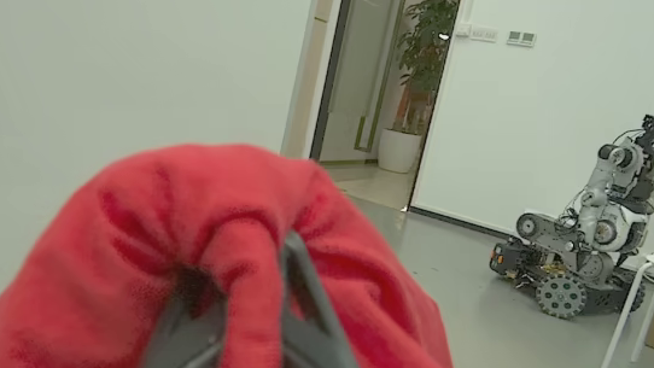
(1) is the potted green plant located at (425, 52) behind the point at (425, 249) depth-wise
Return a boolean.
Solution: True
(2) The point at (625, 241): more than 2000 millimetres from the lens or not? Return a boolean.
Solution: True
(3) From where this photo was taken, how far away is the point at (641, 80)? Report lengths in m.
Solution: 3.741
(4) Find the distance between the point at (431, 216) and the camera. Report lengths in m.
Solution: 4.426
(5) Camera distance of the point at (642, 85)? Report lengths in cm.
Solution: 373.4
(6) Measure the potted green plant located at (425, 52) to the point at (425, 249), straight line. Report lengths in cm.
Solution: 222.2
